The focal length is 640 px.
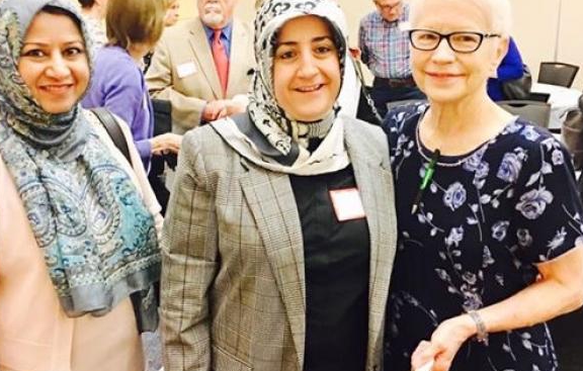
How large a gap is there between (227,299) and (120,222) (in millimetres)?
278

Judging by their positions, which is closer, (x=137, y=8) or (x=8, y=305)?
(x=8, y=305)

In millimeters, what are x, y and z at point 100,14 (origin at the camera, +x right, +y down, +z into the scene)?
(-1098, -985, 3647)

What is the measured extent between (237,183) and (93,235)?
1.04 ft

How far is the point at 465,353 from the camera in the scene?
130cm

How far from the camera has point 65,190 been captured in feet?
4.03

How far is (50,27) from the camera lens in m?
1.20

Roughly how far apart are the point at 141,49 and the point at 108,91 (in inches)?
10.4

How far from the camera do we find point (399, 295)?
1.34m

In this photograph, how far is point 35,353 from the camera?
1.26 m

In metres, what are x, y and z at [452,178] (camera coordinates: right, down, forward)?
(0.31, -0.01, 1.24)

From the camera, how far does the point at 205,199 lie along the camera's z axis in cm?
122

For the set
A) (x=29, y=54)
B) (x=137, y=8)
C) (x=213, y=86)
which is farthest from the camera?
(x=213, y=86)

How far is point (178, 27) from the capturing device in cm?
304

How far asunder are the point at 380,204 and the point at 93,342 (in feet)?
2.10

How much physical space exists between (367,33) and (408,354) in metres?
4.67

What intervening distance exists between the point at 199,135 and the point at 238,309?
347 mm

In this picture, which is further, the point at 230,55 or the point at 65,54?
the point at 230,55

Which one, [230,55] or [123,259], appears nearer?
[123,259]

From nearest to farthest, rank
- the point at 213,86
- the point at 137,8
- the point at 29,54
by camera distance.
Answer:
the point at 29,54 < the point at 137,8 < the point at 213,86

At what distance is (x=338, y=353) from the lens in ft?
4.27

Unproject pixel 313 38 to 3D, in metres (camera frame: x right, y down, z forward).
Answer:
(0.04, -0.28, 1.22)

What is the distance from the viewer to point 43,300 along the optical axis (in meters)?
1.24
